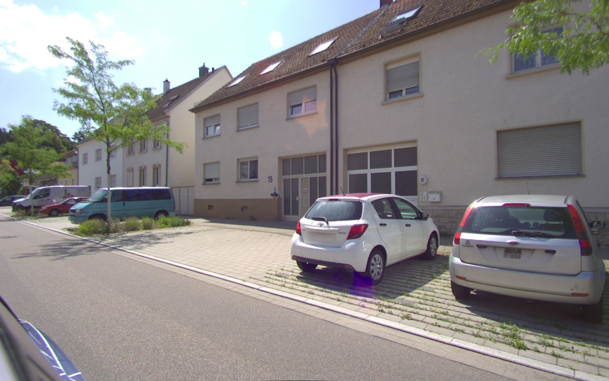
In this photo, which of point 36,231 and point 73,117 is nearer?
point 73,117

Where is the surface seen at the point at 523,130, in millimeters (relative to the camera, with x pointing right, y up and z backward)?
(6695, 1713, -9462)

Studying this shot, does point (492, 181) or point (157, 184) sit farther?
point (157, 184)

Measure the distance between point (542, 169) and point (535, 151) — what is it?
1.75 ft

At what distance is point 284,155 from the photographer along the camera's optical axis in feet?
51.2

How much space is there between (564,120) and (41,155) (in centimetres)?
2992

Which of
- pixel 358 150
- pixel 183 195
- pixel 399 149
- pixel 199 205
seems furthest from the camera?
pixel 183 195

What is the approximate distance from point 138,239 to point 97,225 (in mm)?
2950

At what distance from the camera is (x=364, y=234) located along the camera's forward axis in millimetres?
5227

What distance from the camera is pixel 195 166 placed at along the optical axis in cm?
2082

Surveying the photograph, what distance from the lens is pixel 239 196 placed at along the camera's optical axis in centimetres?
1783

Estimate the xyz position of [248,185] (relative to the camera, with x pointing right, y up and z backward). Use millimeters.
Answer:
(-2804, 202, -17368)

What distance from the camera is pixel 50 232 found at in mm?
14309

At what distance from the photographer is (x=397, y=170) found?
39.9 feet

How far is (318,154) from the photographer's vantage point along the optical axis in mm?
14507

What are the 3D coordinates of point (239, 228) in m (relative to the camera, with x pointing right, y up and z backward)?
(-2.65, -1.68, -14.00)

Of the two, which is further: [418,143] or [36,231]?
[36,231]

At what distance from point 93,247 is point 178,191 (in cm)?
1309

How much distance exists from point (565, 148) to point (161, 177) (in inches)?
920

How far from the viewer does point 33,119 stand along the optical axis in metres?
24.0

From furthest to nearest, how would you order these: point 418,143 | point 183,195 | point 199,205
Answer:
point 183,195 → point 199,205 → point 418,143

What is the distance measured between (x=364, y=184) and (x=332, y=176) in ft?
4.61

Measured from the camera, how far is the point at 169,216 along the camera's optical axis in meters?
16.9
